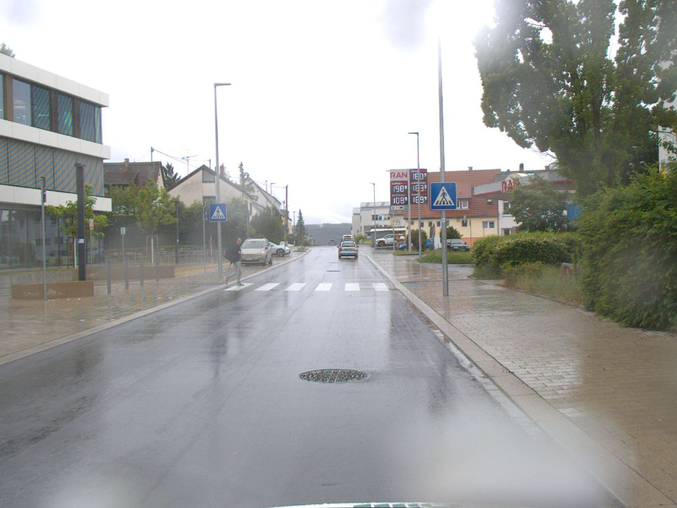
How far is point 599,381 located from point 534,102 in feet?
50.2

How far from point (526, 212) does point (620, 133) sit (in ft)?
79.3

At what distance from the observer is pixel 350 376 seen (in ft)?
26.0

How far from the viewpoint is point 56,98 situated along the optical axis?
52.8m

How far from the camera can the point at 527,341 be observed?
10.1 meters

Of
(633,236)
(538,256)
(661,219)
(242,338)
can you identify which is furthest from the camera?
(242,338)

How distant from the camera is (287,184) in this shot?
2981 centimetres

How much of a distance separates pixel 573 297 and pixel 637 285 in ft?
15.3

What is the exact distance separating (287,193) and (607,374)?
23281mm

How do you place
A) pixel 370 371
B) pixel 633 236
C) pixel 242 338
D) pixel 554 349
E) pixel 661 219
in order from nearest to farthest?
pixel 370 371 < pixel 554 349 < pixel 661 219 < pixel 633 236 < pixel 242 338

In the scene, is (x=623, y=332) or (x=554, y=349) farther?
(x=623, y=332)

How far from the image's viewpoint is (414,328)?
19.3m

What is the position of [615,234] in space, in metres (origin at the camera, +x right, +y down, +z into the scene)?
(5.00, -0.33, 12.14)

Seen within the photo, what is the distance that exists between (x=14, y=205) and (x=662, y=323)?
47241mm

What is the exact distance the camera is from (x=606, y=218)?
1276 cm

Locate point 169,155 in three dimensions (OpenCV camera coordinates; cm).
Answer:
(-712, -396, 2913)

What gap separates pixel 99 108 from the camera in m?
58.1

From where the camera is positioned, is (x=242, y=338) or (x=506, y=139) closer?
(x=506, y=139)

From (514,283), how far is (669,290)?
35.9 ft

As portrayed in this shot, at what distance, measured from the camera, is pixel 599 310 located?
43.8 feet

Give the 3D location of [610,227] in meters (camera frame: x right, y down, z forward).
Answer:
(4.85, -0.46, 11.97)

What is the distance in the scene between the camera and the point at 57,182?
52.9 metres

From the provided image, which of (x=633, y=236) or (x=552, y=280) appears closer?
(x=633, y=236)
